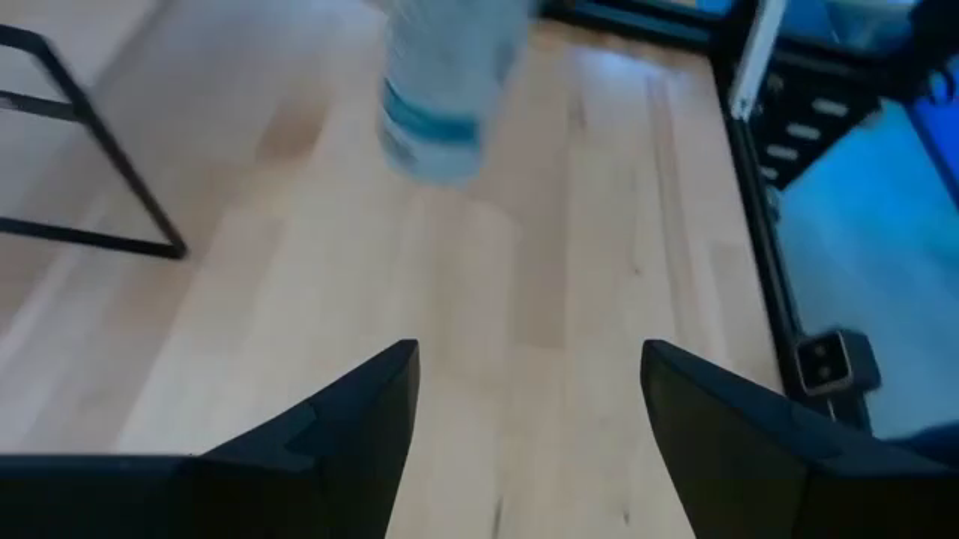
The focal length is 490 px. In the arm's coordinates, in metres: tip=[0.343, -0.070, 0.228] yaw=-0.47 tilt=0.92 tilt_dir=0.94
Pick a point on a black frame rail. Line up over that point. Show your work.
Black frame rail: pixel (75, 111)
Spot straight below the gripper: (428, 499)
Gap right in the image ≈ -0.196 m
Gap up in the image ≈ 0.152 m
Image right, in the arm's axes = (cos(yaw), sin(yaw)) = (cos(-0.47), sin(-0.47)) = (0.892, -0.453)
Image up, in the arm's axes = (-sin(yaw), cos(yaw)) = (0.453, 0.892)
Move = gap right × image right + gap up × image up = -0.196 × (0.892, -0.453) + 0.152 × (0.453, 0.892) = (-0.106, 0.224) m
Goal = tip + move = (0.343, -0.070) + (-0.106, 0.224) = (0.237, 0.154) m
Distance to move = √((-0.106)² + 0.224²) = 0.248 m
Lined up before the move (within 0.02 m)? 0.248 ≥ 0.02, so no
